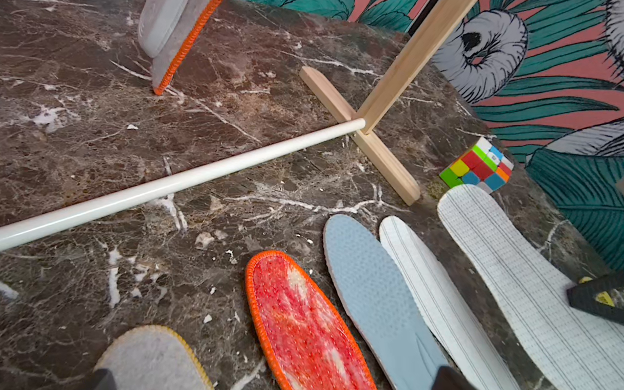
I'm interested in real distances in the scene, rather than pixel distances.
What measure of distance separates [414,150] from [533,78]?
0.366m

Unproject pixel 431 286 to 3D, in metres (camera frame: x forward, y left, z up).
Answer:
(0.355, -0.119, -0.088)

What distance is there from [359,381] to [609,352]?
184 mm

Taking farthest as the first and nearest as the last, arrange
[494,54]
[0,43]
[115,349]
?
[494,54] > [0,43] > [115,349]

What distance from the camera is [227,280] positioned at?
0.250 m

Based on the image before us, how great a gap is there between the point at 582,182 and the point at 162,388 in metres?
0.744

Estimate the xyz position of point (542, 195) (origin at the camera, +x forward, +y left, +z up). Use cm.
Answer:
(61.6, -38.4, -0.1)

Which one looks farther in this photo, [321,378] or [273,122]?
[273,122]

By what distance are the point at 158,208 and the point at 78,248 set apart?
0.063 metres

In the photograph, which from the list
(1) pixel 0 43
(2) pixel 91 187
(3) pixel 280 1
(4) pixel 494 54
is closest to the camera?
(2) pixel 91 187

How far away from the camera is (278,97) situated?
1.360 ft

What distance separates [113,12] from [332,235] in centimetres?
34.2

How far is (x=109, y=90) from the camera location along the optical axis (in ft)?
0.961

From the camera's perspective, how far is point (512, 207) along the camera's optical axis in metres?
0.539

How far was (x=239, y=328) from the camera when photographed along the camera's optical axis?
234mm

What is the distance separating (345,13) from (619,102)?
48.9cm

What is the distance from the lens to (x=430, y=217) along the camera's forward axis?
1.400 ft

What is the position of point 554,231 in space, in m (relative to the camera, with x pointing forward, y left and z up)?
(0.559, -0.366, -0.053)

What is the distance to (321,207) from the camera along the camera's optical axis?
0.344 metres

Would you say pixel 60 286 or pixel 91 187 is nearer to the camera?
pixel 60 286

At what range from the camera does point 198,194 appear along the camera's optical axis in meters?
0.279

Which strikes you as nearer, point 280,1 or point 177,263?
point 177,263

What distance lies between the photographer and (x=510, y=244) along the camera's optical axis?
0.317 metres
